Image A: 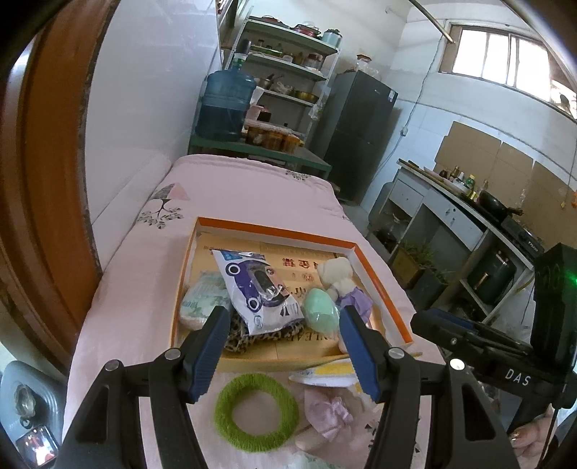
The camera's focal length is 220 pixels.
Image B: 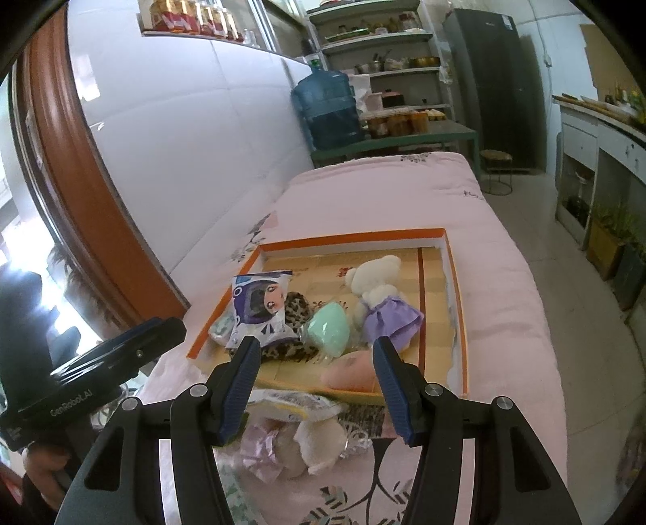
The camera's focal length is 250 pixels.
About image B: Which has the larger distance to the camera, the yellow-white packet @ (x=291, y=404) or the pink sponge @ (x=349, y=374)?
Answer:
pink sponge
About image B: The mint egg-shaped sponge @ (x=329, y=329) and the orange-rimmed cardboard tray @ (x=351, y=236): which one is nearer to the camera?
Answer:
mint egg-shaped sponge
